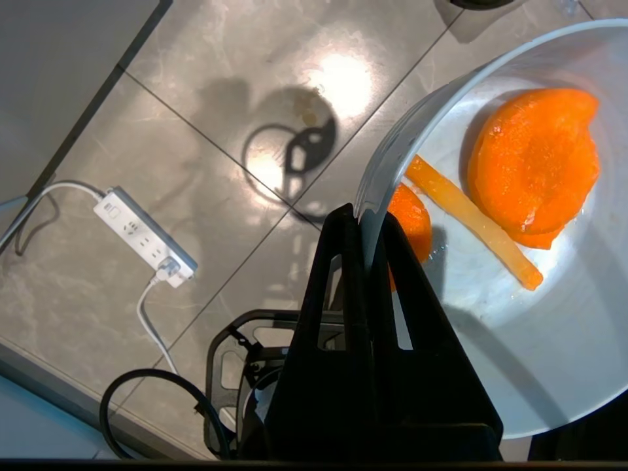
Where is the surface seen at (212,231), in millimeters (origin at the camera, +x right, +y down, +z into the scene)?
(-197, -7, 834)

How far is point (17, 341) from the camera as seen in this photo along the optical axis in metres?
0.905

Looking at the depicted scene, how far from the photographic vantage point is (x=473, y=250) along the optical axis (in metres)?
0.149

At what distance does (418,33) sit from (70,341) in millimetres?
917

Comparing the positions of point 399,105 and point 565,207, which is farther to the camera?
point 399,105

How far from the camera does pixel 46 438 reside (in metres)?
0.837

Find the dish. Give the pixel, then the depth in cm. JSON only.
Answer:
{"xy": [625, 314], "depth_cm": 13.6}

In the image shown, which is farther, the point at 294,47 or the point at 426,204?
the point at 294,47

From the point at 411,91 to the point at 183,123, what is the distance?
412 millimetres

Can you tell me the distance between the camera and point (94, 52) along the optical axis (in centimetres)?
56.6

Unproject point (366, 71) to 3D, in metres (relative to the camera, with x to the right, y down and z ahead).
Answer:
(0.093, -0.288, 0.751)

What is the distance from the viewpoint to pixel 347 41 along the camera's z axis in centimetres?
73.5

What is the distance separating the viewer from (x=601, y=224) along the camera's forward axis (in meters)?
0.147

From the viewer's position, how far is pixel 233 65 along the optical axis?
2.436 ft

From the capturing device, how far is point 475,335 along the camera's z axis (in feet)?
0.521

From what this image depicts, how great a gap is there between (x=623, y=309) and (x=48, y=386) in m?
1.102

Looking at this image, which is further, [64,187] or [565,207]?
[64,187]

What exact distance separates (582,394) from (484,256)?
5.3 centimetres
